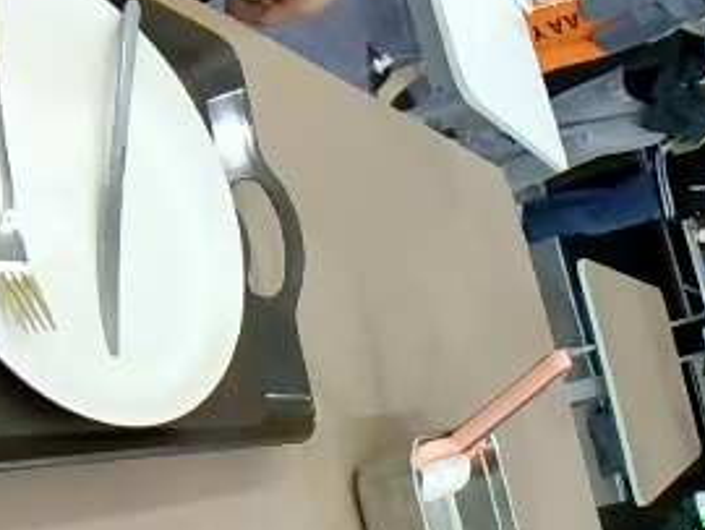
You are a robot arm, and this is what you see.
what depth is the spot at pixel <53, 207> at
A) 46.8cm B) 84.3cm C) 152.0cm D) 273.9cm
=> A) 46.8cm
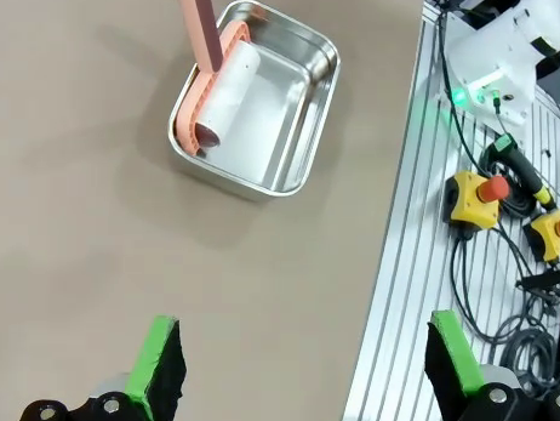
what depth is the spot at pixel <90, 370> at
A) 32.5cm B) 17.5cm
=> A) 32.5cm
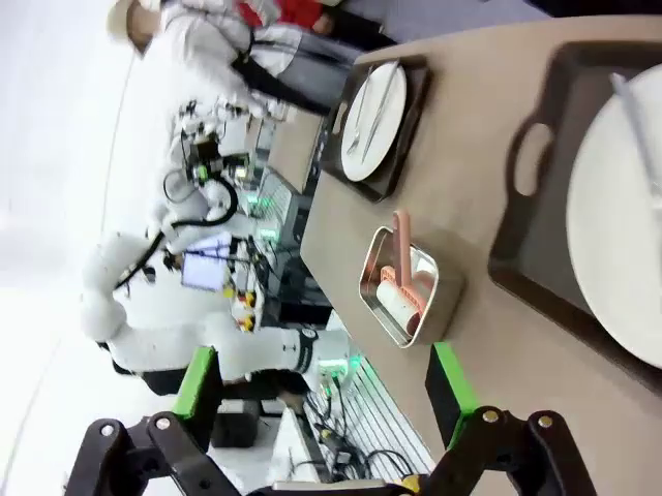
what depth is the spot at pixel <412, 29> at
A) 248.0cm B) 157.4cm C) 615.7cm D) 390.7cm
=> A) 248.0cm
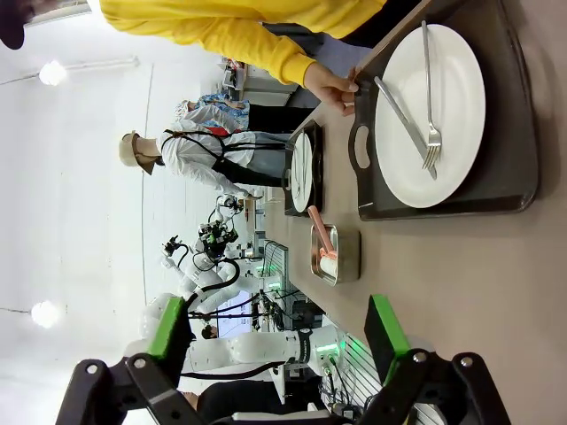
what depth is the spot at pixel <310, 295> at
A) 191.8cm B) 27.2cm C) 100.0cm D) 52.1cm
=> C) 100.0cm
